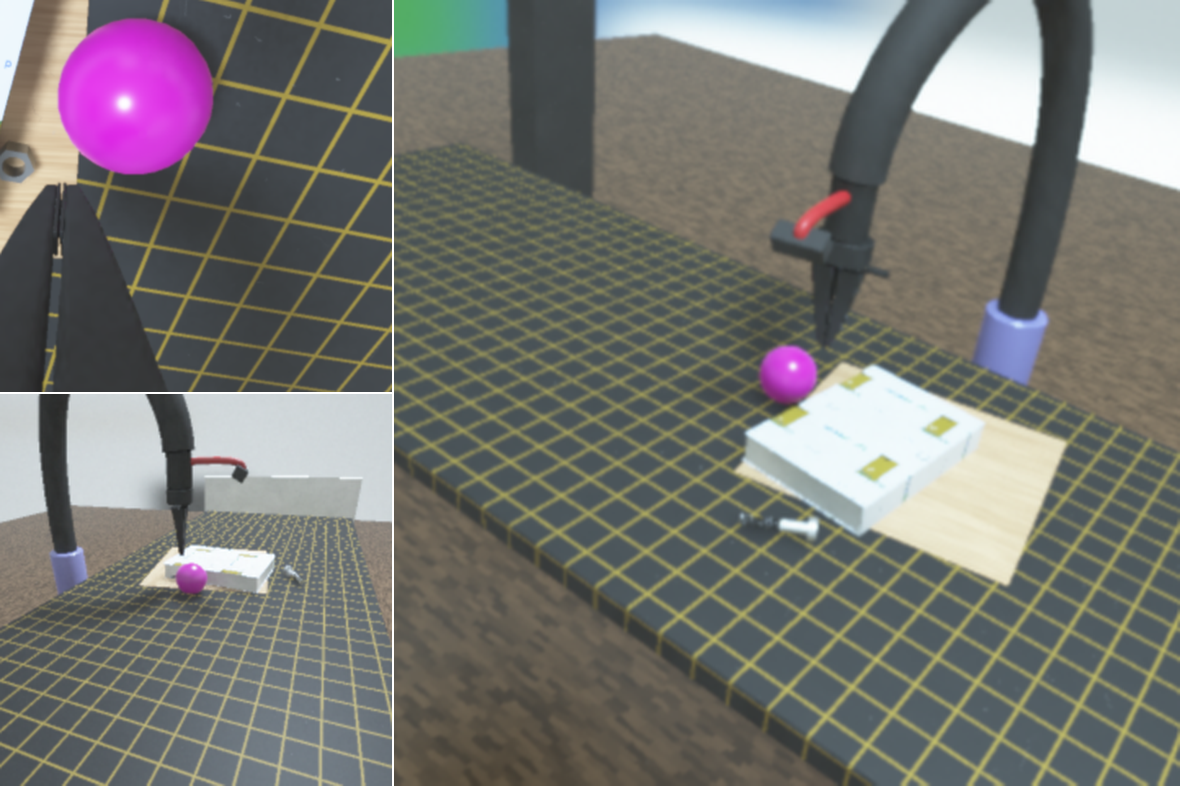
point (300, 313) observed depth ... 14.4 inches
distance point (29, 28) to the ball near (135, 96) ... 3.1 inches
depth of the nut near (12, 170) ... 9.7 inches
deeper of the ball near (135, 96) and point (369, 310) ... point (369, 310)
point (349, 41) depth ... 9.9 inches
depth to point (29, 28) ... 8.2 inches
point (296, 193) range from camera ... 11.9 inches
